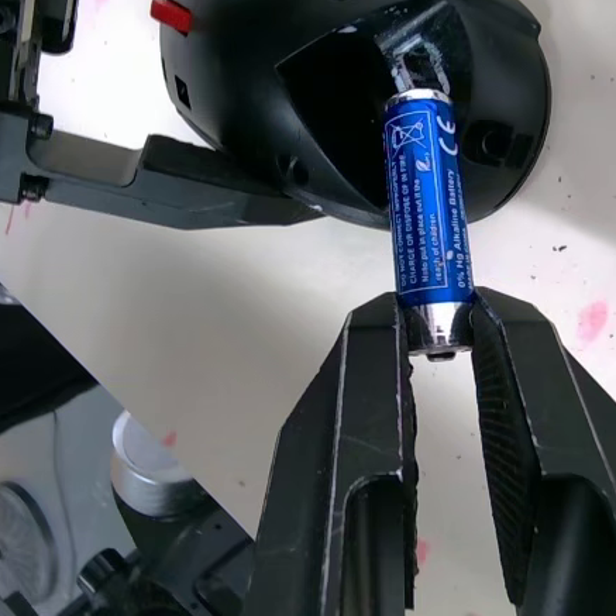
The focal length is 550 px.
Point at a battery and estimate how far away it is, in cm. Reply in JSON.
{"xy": [434, 285], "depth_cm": 9.6}
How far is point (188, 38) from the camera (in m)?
0.13
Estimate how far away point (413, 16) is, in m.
0.10
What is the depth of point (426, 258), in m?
0.10
